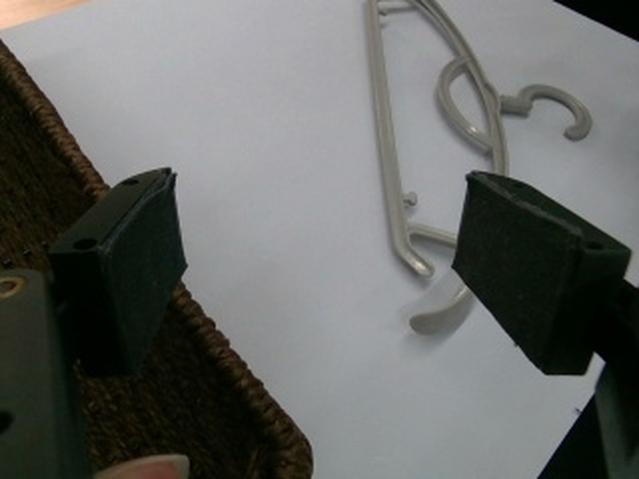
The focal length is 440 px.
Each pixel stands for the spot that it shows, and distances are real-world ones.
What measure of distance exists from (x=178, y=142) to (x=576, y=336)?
0.284 metres

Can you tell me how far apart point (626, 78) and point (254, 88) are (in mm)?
358

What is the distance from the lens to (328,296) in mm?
256

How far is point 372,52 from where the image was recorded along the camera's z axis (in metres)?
0.395

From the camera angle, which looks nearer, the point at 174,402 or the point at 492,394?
the point at 174,402

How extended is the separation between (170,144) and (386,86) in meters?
0.186

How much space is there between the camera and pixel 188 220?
0.893 feet

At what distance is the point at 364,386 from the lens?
23.0cm

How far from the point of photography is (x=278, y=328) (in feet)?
0.791

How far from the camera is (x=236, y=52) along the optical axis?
37.4 centimetres

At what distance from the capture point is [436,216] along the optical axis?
30.2 cm

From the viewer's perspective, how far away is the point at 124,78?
1.107ft

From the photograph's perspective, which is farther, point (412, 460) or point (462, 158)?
point (462, 158)

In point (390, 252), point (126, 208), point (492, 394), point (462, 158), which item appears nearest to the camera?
point (126, 208)

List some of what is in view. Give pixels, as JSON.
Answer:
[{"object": "hanger", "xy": [388, 130]}]

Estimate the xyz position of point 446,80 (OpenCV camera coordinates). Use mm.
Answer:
(110, -138, 383)

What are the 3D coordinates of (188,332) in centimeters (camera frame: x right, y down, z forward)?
(-3.4, 2.4, 11.1)

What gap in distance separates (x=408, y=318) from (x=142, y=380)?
0.149 metres
